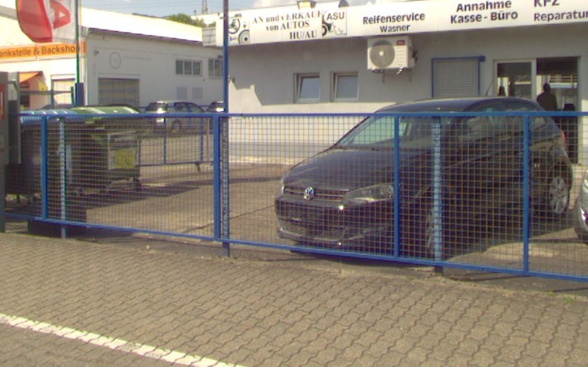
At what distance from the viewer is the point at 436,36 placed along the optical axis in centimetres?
1470

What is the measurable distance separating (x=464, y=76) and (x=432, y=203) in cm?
867

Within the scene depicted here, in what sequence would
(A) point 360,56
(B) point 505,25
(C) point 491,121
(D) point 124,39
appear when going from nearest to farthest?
(C) point 491,121
(B) point 505,25
(A) point 360,56
(D) point 124,39

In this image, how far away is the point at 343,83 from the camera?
52.5ft

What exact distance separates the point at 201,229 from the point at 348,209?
2734 mm

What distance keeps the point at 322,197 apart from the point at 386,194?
0.61m

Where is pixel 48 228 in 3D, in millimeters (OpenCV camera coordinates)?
(-2774, 493, 7704)

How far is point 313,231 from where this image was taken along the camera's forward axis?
6.46 m

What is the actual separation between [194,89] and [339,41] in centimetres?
2156

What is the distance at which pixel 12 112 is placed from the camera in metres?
7.71

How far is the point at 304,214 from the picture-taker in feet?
19.7

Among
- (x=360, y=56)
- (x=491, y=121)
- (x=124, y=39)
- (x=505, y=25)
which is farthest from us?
(x=124, y=39)

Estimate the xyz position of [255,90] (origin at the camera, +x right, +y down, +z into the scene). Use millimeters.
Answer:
(-960, -2195, 16774)

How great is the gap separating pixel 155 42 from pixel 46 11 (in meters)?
21.6

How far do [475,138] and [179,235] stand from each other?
3860 millimetres

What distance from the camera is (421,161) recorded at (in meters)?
5.46

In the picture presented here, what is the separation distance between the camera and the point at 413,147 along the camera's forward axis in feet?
18.0

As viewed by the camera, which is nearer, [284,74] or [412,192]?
[412,192]

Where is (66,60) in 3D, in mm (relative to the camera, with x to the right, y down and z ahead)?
(-10094, -5213, 29774)

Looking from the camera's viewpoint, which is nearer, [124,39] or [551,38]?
[551,38]

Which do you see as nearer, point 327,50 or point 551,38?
point 551,38

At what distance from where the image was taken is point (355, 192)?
5.77 meters

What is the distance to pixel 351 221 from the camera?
581 centimetres
